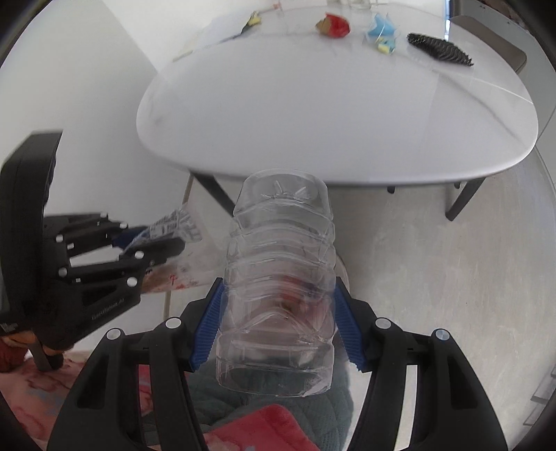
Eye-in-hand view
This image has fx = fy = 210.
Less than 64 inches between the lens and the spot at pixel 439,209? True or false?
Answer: true
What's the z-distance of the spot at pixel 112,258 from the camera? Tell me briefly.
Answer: Roughly 29.8 inches.
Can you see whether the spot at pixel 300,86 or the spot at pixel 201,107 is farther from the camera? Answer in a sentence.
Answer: The spot at pixel 201,107 is deeper.
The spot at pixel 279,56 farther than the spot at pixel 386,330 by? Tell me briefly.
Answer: 10.2 inches, approximately.
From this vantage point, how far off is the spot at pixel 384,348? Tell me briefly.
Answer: Looks like 2.3 inches.
